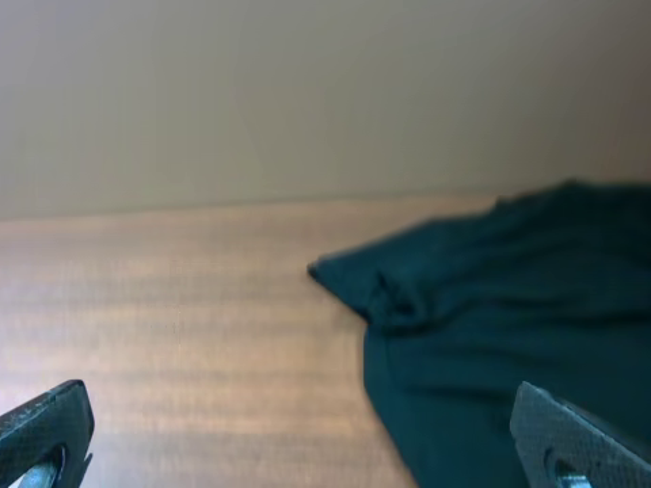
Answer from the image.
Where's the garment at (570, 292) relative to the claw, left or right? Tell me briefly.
To bring the tool in line with the garment at (570, 292), nudge it right.
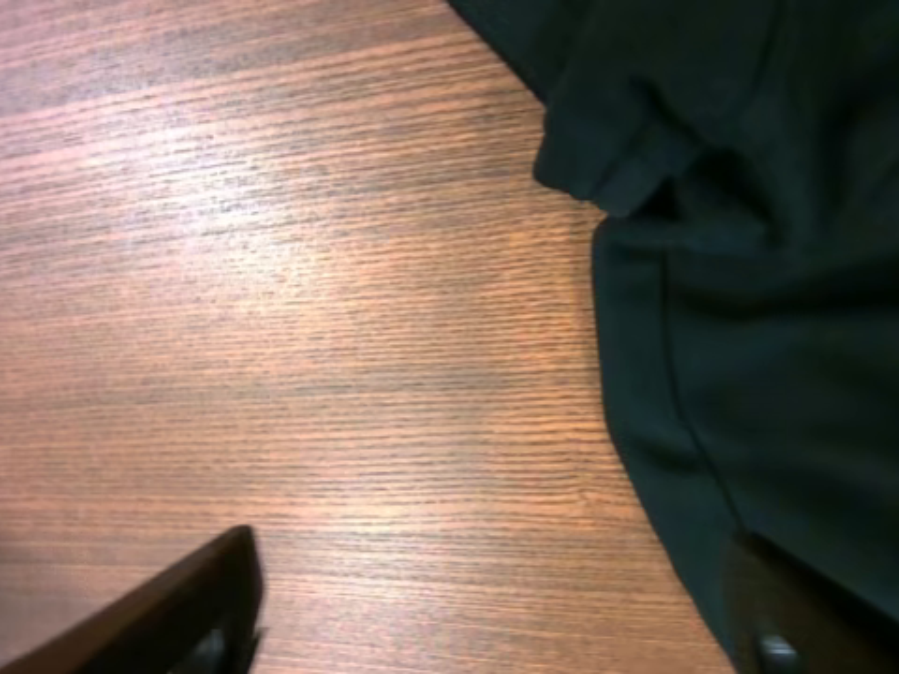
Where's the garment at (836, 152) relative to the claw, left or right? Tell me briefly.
To bring the tool in line with the garment at (836, 152), nudge it right.
